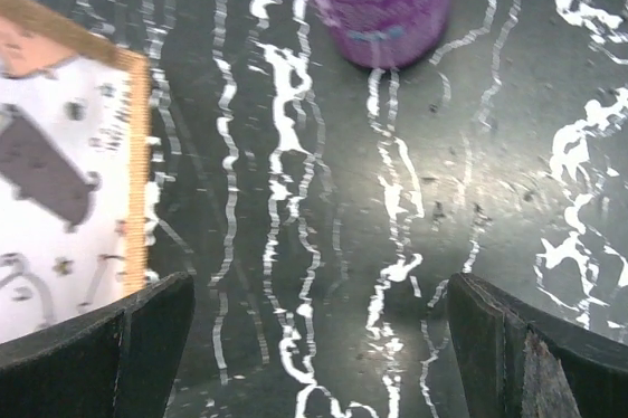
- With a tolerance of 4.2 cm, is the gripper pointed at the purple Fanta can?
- no
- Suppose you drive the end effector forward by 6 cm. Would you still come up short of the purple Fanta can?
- yes
